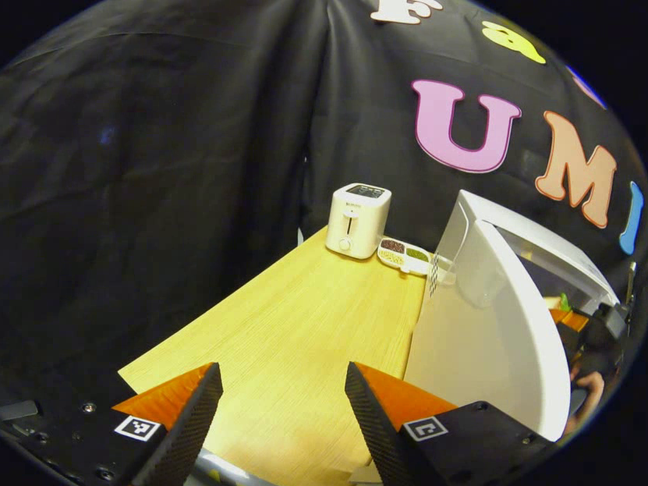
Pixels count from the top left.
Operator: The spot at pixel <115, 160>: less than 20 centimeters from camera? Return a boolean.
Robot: False
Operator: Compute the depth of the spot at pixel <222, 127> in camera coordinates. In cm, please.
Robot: The depth is 50.3 centimeters.
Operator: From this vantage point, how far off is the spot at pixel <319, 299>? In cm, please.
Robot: Looks like 45.7 centimeters.
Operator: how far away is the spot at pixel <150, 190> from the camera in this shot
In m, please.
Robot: It's roughly 0.388 meters from the lens.
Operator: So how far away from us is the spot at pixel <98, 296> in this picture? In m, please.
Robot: Estimated at 0.314 meters.
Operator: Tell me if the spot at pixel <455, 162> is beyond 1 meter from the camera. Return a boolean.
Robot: False
